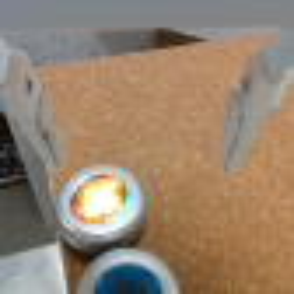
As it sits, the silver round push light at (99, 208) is 4.3cm tall.
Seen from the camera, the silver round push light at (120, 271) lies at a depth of 23.5cm.
